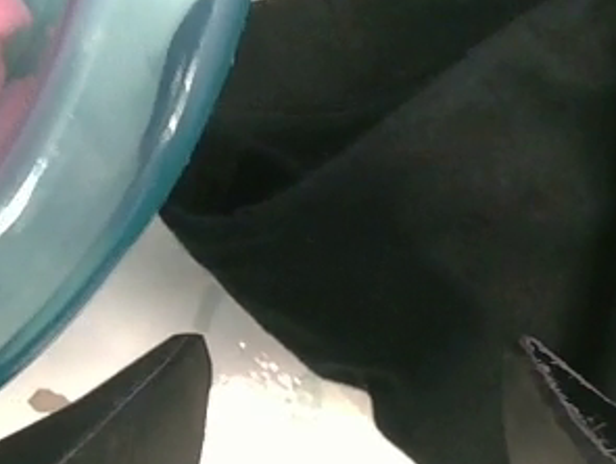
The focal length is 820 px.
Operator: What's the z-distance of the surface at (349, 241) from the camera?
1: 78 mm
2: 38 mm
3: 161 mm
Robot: 3
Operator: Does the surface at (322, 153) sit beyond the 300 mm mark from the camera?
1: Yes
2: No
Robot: 2
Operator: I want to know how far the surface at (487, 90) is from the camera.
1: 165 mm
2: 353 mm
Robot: 1
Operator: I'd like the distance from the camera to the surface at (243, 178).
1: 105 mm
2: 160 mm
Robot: 2
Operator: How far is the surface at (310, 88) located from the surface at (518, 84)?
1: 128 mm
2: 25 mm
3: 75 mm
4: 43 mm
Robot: 4
